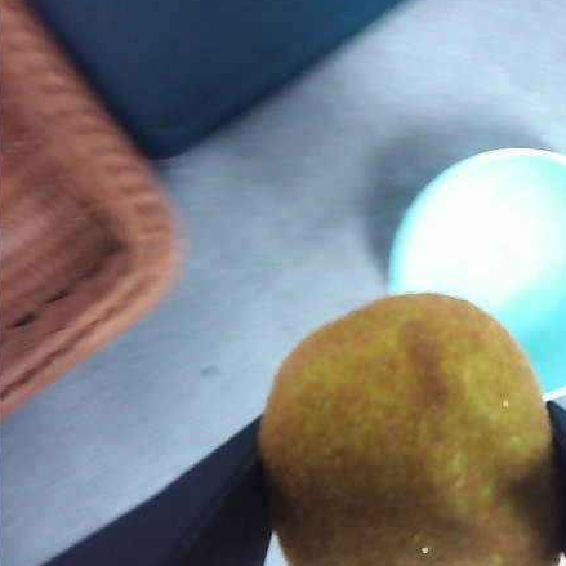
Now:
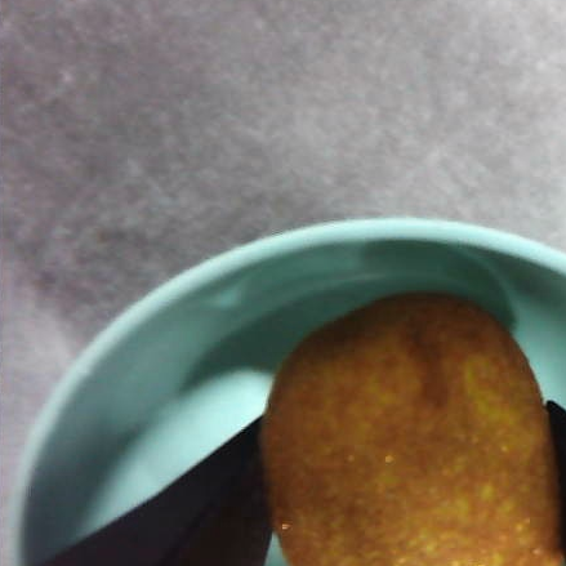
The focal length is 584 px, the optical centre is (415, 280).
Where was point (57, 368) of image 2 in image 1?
[347, 245]
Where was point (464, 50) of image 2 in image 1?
[526, 122]
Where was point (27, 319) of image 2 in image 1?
[338, 221]
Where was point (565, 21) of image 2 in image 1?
[565, 114]
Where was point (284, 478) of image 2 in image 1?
on the gripper
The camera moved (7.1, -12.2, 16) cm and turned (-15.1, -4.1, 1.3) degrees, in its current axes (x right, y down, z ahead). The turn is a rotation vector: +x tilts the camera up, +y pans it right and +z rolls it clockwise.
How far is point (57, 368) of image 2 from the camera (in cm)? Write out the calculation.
Same point in image 1: (347, 245)
Lens distortion: small
Without the rotation = (347, 245) rotated by (15.1, 4.1, -1.3) degrees = (384, 86)
Parallax in x = 384 - 57 = 327 px
Pixels from centre = 384 - 415 = -31 px
Depth = (focal length * move right - pixels from centre * move ahead) / parallax = (584 * 7.1 - (-31) * 16) / 327 = (4146.4 - (-496)) / 327 = 4642.4 / 327 = 14.2 cm
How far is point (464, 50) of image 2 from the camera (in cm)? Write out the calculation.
Same point in image 1: (526, 122)
Lens distortion: small
Without the rotation = (526, 122) rotated by (15.1, 4.1, -1.3) degrees = (580, -69)
Parallax in y = -69 - 50 = -119 px
Pixels from centre = -69 - 280 = -349 px
Depth = (focal length * move down - pixels from centre * move ahead) / parallax = (584 * (-12.2) - (-349) * 16) / (-119) = (-7124.8 - (-5584)) / (-119) = -1540.8 / (-119) = 12.9 cm
